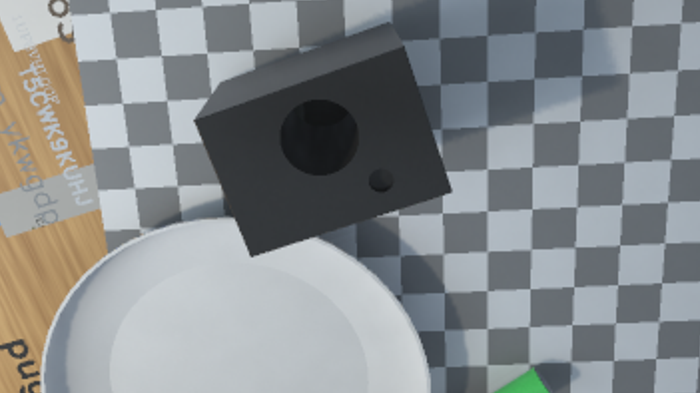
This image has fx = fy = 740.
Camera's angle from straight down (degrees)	21
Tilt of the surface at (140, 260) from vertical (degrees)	68
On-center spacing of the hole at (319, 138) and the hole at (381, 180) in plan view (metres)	0.025
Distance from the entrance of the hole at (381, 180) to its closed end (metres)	0.003
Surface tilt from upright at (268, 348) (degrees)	90
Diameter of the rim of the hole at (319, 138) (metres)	0.026
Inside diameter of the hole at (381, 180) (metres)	0.008
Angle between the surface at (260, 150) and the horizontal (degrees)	0
